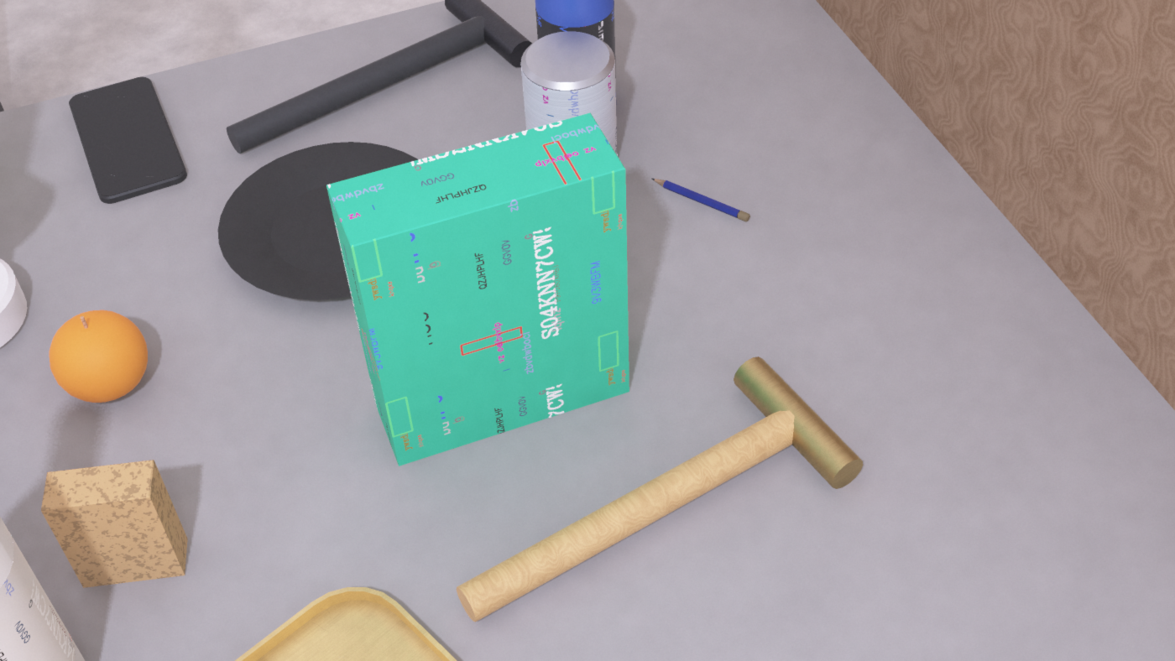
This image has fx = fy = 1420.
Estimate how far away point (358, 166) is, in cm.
118.8
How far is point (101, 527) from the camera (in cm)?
88.4
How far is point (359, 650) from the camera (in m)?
0.890
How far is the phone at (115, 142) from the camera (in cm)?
119.1
